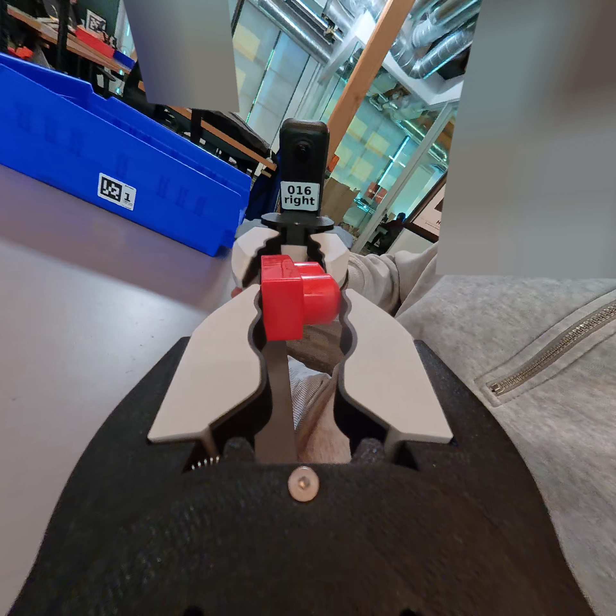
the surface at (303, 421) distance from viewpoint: 28.3cm
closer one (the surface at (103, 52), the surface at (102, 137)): The surface at (102, 137)
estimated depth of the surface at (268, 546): 4.2cm
